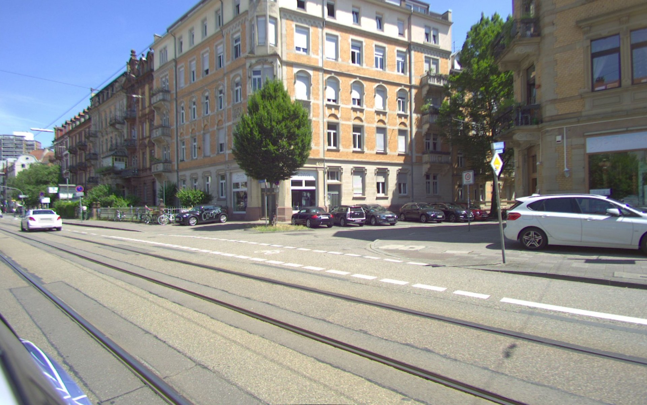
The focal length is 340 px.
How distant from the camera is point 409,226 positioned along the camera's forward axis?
23696 millimetres

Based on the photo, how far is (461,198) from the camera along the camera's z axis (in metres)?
36.6

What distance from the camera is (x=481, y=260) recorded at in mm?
8430

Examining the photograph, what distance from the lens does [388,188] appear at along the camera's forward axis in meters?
31.8

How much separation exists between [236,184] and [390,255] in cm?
2264

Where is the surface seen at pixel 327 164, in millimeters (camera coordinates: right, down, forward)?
(741, -3047, 28888)

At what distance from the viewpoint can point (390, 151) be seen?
31931mm

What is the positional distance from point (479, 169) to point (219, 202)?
2601 centimetres

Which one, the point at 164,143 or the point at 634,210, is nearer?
the point at 634,210

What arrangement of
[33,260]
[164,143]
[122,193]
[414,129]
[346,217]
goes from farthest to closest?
1. [122,193]
2. [164,143]
3. [414,129]
4. [346,217]
5. [33,260]

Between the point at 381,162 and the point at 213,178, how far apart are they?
15.8m

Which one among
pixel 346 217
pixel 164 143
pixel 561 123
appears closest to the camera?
pixel 561 123

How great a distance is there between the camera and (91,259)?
9.61 meters

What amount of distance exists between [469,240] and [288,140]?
13.7 meters

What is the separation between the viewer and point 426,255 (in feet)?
32.0

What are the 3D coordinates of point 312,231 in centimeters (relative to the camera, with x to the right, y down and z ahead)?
(-38, 174, 2003)

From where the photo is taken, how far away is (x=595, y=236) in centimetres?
884

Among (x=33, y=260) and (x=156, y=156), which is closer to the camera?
(x=33, y=260)

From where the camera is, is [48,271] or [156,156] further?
[156,156]

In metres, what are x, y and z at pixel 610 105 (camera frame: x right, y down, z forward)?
(10.89, -3.47, 12.55)

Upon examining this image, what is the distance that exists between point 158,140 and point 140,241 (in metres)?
27.0

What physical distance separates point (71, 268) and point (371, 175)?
25.6 metres

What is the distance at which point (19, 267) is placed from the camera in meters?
8.50
